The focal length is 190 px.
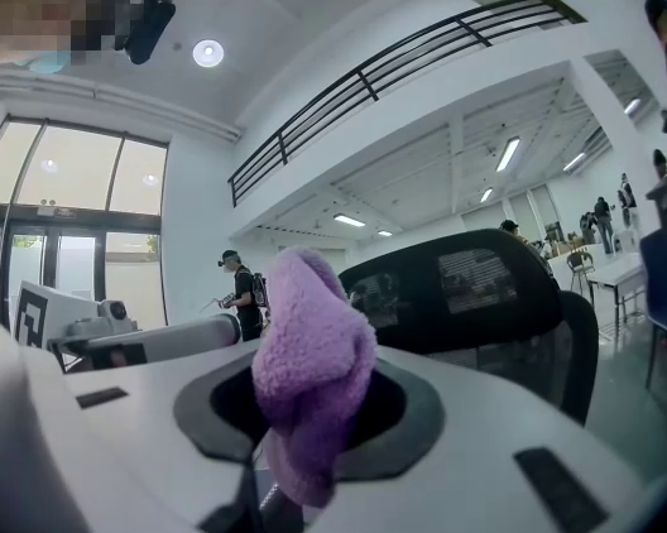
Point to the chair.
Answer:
(464,292)

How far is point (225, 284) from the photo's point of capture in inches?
110.31

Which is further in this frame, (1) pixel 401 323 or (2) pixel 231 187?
(2) pixel 231 187

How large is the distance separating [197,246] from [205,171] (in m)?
1.418

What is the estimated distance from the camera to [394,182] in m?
2.878

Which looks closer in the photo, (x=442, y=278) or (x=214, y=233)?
(x=442, y=278)

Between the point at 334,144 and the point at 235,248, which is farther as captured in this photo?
the point at 235,248

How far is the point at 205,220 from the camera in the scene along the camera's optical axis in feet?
8.653

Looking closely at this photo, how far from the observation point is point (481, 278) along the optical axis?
190 mm

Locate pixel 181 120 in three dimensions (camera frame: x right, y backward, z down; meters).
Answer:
(-2.571, -2.082, -2.450)

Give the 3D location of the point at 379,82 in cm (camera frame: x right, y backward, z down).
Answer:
(56.6, -154.8, -202.0)

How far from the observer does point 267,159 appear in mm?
2543

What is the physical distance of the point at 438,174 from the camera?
286.9cm

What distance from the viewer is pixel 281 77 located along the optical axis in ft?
7.132

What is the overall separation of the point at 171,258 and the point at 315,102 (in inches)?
115.35

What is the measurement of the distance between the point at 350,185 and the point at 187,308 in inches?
118.07

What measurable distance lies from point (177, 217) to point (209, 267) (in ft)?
2.990

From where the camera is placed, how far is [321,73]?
1.944m

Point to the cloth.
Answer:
[306, 366]
